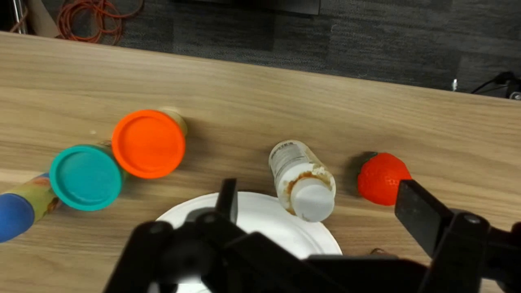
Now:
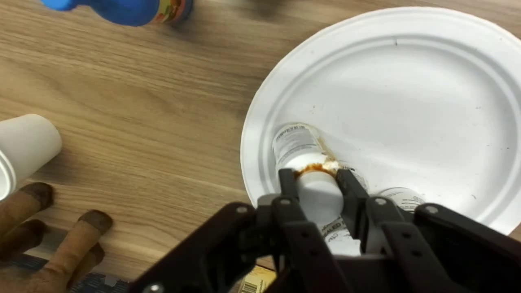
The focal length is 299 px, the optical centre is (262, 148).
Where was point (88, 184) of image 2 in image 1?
out of view
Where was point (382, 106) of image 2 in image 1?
hidden
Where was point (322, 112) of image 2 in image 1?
hidden
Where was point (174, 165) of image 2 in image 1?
out of view
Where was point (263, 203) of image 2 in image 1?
on the gripper
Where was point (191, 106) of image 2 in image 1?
[79, 263]
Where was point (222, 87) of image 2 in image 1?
[103, 246]
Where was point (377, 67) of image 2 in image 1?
hidden
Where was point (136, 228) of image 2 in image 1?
out of view
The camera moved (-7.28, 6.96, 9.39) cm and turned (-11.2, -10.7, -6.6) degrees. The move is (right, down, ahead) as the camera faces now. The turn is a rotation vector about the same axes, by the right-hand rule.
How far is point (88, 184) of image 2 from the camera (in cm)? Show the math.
In image 1: out of view, so can't triangulate
Estimated depth ≈ 30.6 cm
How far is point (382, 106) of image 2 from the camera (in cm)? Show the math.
In image 1: hidden, so can't triangulate
Estimated depth ≈ 22.1 cm
